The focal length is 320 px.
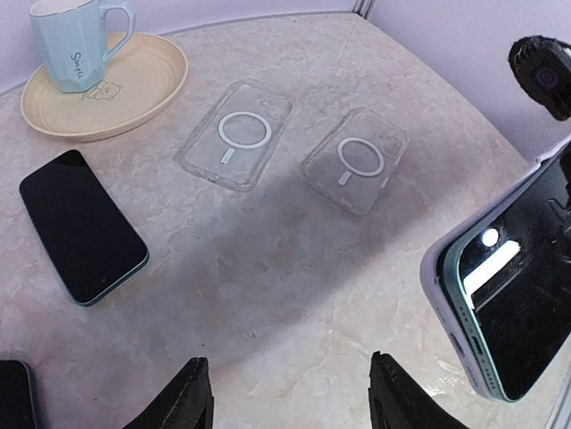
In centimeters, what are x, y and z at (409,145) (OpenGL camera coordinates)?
(15.4, 8.8, -37.1)

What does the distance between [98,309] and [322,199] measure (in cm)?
21.4

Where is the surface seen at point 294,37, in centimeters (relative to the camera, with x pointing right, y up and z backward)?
(1.3, 28.6, -45.6)

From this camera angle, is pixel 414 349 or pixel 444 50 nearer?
pixel 414 349

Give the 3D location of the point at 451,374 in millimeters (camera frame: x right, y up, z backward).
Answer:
(145, -141, -228)

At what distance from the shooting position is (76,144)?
0.861 ft

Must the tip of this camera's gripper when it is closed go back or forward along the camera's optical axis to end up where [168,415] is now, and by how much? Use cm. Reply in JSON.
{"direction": "back", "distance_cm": 3.4}

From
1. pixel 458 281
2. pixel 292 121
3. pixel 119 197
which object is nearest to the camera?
pixel 458 281

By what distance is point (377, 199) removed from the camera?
1.014 feet

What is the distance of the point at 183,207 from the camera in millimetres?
256

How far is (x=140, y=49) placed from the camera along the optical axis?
13.49 inches

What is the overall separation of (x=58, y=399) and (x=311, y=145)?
1.071ft

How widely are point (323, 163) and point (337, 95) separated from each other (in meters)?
0.13

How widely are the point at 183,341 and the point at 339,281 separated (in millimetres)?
131

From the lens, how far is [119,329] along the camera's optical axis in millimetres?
193

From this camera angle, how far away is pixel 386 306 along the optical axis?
0.825ft

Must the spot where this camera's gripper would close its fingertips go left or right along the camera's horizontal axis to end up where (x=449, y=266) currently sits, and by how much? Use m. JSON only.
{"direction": "right", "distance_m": 0.050}

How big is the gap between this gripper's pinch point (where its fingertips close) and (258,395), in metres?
0.12

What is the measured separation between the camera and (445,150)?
390 mm

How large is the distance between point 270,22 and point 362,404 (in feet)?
1.79

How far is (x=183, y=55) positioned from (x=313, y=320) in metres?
0.31

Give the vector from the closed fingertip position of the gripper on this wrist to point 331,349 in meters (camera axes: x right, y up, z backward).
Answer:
(0.032, -0.051, -0.128)

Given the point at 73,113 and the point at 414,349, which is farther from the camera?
the point at 73,113

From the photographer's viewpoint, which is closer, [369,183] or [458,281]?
[458,281]

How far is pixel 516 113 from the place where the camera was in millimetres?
486

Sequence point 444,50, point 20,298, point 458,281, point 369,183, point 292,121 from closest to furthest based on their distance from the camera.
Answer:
point 458,281 < point 20,298 < point 369,183 < point 292,121 < point 444,50

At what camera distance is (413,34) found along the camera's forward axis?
59.0 centimetres
